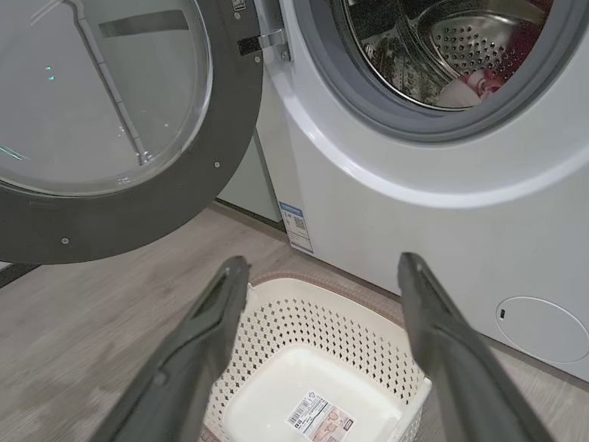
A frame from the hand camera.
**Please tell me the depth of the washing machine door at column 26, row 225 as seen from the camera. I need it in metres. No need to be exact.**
0.42 m

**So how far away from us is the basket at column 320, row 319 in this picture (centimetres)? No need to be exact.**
55 cm

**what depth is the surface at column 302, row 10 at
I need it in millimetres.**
450 mm

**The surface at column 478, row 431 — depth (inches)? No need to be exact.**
2 in

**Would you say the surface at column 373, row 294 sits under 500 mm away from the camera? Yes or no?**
No

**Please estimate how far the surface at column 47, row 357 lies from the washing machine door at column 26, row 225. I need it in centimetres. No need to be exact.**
45 cm

